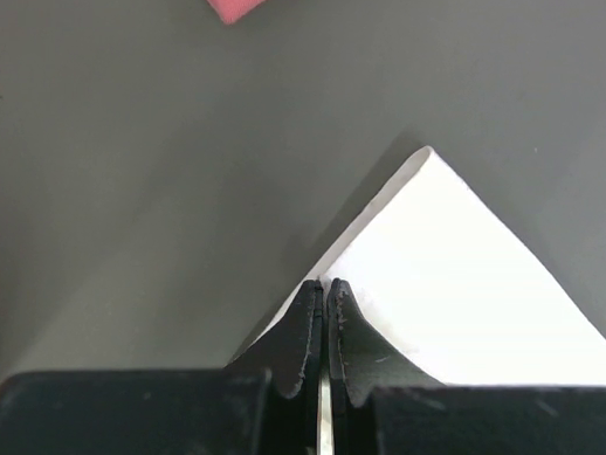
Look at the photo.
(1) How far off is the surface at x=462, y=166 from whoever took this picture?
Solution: 7.2 in
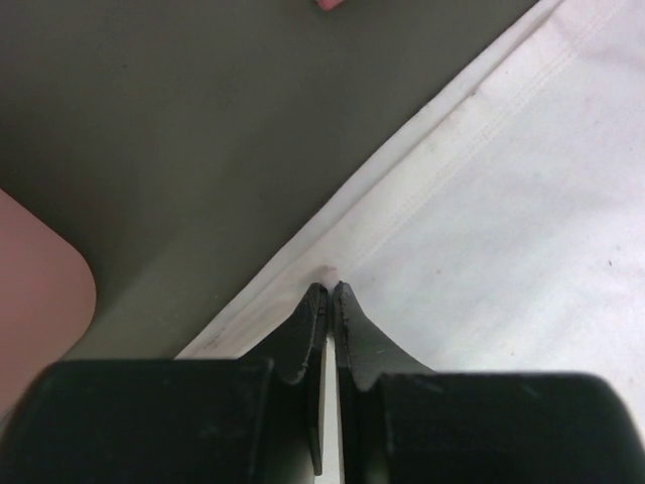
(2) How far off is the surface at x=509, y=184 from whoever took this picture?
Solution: 6.8 in
